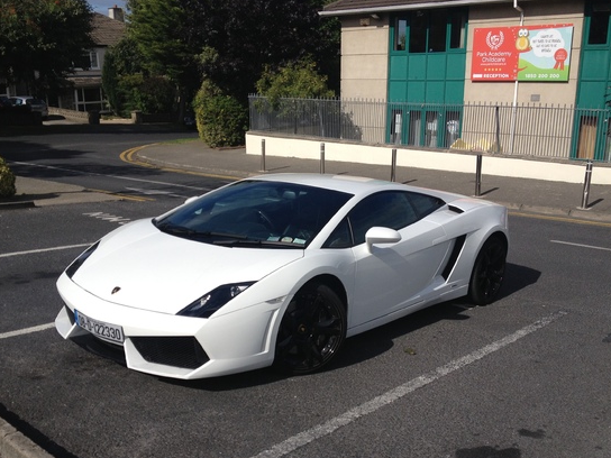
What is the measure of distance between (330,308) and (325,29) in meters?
26.0

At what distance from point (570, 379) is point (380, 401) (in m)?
1.50

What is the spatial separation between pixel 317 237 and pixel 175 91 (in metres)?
47.5

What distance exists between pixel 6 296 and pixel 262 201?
285cm

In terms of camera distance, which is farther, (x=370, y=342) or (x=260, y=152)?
(x=260, y=152)

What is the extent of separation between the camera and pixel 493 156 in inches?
719

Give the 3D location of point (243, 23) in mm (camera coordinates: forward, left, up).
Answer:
(26645, 2403, 7944)

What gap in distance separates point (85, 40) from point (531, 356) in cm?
3702

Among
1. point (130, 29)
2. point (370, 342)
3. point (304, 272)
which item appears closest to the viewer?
point (304, 272)

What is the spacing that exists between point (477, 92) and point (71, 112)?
3938cm

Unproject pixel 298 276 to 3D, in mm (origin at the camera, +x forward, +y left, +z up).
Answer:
(4736, 50, -327)

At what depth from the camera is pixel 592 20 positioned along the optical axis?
20224mm

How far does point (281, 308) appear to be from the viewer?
15.1 feet

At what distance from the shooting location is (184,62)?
136 feet

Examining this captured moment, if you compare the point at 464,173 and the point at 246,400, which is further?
the point at 464,173

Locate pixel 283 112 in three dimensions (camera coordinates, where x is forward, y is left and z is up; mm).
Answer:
(23561, 747, 3963)

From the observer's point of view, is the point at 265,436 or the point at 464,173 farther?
the point at 464,173

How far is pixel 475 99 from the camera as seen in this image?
2243cm

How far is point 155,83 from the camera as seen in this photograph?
159 ft

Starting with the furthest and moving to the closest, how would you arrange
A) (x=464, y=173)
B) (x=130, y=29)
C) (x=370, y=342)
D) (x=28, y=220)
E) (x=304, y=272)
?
(x=130, y=29), (x=464, y=173), (x=28, y=220), (x=370, y=342), (x=304, y=272)

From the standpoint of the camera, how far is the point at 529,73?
21268 millimetres

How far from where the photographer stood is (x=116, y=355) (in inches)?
180

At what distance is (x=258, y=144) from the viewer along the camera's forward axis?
24018 millimetres
